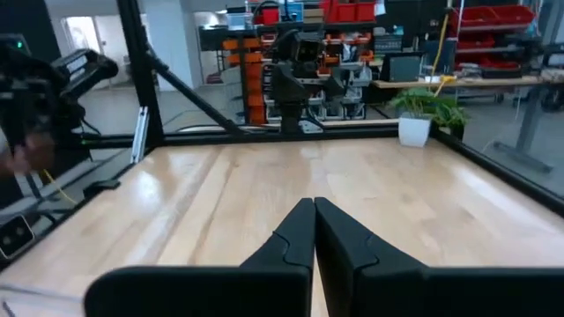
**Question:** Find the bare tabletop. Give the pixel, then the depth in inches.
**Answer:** 315,179, 21.2 inches

